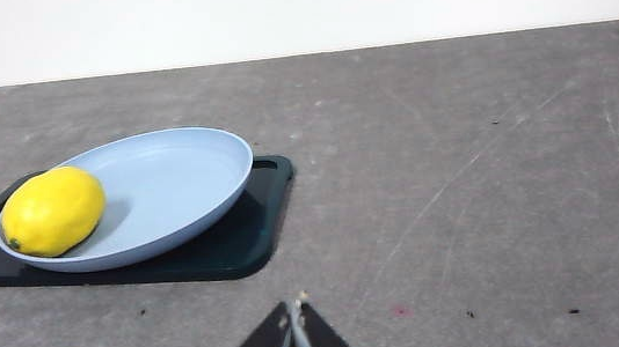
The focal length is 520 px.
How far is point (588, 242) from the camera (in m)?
0.325
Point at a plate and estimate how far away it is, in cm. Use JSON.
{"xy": [172, 182], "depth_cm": 44.6}
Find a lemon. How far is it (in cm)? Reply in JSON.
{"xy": [56, 207], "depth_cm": 35.7}
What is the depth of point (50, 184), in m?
0.368
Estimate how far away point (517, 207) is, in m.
0.367
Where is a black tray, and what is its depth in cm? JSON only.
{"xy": [235, 248], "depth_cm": 36.7}
